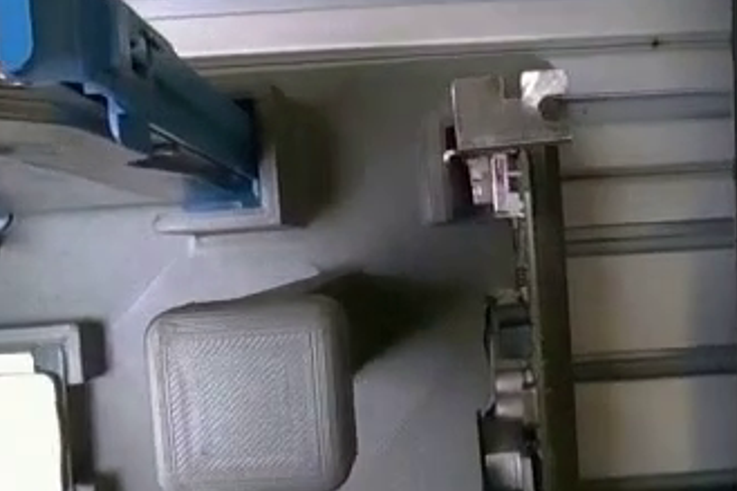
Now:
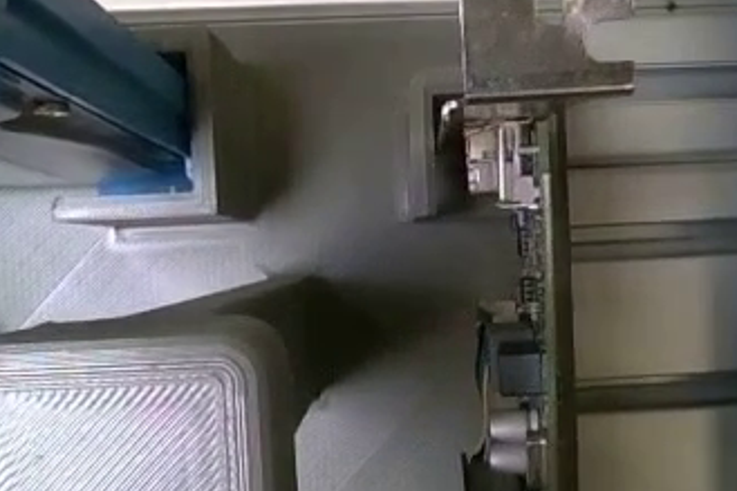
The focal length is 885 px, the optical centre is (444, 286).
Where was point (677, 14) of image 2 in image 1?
[660, 49]
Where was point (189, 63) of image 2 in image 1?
[256, 108]
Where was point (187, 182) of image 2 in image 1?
[254, 199]
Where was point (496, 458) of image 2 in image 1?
[501, 408]
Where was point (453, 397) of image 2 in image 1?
[472, 365]
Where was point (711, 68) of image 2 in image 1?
[687, 94]
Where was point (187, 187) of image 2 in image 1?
[255, 203]
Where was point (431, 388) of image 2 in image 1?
[455, 363]
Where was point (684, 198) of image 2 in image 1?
[665, 203]
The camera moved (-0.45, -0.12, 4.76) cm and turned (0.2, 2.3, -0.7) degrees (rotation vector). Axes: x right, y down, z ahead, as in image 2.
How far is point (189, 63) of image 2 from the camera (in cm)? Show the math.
In image 1: (256, 108)
Lens distortion: small
With the camera's turn undone = (256, 108) rotated by (-0.2, -2.3, 0.7) degrees = (221, 107)
Shift in y = 107 - 63 = 44 px
Pixels from centre = 107 - 286 = -179 px
Depth = (focal length * move down - pixels from centre * move ahead) / shift = (885 * (-0.12) - (-179) * 4.76) / 44 = (-106.2 - (-852.04)) / 44 = 745.84 / 44 = 17.0 cm
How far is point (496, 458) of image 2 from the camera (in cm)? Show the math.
In image 1: (501, 408)
Lens distortion: small
With the camera's turn undone = (501, 408) rotated by (-0.2, -2.3, 0.7) degrees = (464, 411)
Shift in y = 411 - 458 = -47 px
Pixels from centre = 411 - 286 = 125 px
Depth = (focal length * move down - pixels from centre * move ahead) / shift = (885 * (-0.12) - 125 * 4.76) / (-47) = (-106.2 - 595) / (-47) = -701.2 / (-47) = 14.9 cm
